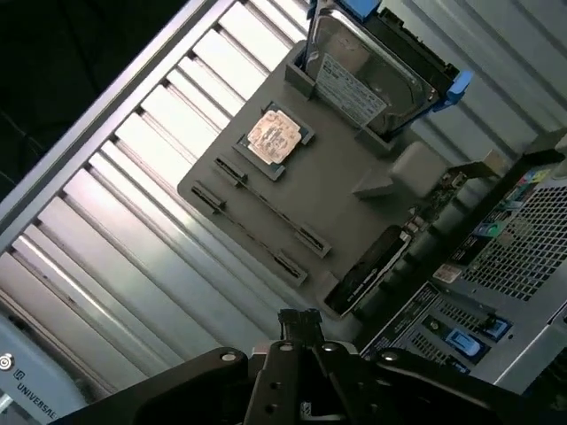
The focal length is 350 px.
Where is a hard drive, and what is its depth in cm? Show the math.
Pixel: (373, 70)
Edge pixels: (313, 18), (423, 113)
Span in pixels = sqrt((423 - 313)^2 + (113 - 18)^2) = 145 px
Actual span ≈ 10.2 cm
Distance = focal length * actual span / span in pixels = 350 * 10.2 / 145 = 24.6 cm
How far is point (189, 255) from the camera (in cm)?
36.7
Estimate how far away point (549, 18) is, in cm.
37.0
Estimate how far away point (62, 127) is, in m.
1.18
